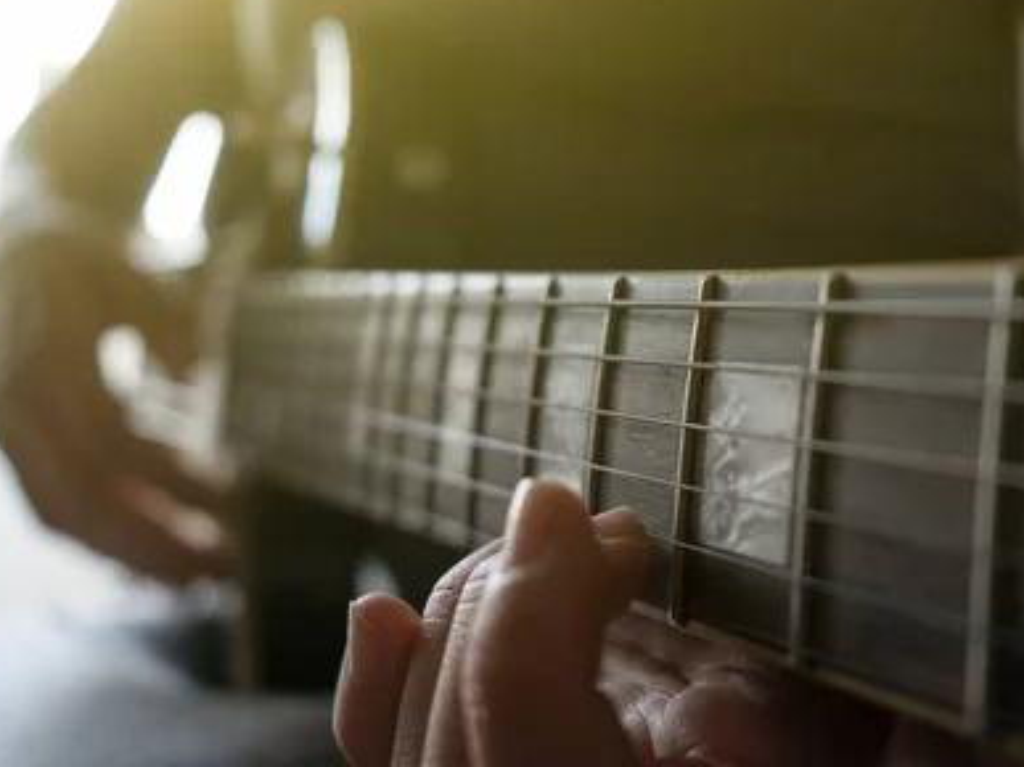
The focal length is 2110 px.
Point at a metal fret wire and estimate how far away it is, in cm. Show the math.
Pixel: (985, 511)
Edges: (969, 733), (1006, 268)
Span in pixels = sqrt((1006 - 969)^2 + (733 - 268)^2) = 466 px
Physical span: about 4.9 cm
Depth = focal length * physical span / span in pixels = 2110 * 4.9 / 466 = 22.2 cm
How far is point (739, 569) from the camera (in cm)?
25.7
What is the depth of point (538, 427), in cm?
30.7
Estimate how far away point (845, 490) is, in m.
0.243
